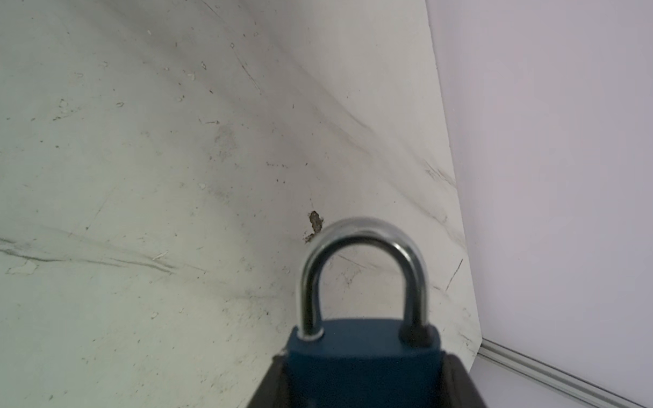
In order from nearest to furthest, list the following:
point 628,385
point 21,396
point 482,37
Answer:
point 21,396, point 482,37, point 628,385

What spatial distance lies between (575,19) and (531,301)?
1.609 ft

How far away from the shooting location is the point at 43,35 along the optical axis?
0.19m

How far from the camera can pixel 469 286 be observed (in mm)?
695

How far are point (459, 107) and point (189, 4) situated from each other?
0.39 metres

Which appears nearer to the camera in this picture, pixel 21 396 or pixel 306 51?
pixel 21 396

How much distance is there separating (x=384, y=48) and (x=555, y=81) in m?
0.22

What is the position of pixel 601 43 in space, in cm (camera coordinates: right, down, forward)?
(29.8, -16.2, 34.9)

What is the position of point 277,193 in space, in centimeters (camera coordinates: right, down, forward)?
(-4.0, -1.0, 31.4)

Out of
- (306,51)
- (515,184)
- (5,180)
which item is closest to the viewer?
(5,180)

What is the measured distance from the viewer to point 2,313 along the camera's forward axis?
205 mm

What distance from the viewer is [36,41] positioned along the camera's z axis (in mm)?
190

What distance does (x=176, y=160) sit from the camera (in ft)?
0.82

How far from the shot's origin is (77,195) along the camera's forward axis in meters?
0.22

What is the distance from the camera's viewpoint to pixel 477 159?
542 mm

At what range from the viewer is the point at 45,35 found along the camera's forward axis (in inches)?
7.56

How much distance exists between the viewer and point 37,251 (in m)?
0.21

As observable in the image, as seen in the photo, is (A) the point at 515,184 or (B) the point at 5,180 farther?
(A) the point at 515,184

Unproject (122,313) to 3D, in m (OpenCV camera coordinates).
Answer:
(-0.123, 0.061, 0.246)

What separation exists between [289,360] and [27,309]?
18.9cm

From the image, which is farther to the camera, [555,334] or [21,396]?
[555,334]

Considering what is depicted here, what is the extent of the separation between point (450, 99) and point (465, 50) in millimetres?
74

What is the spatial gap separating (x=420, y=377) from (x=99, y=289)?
21.4 centimetres
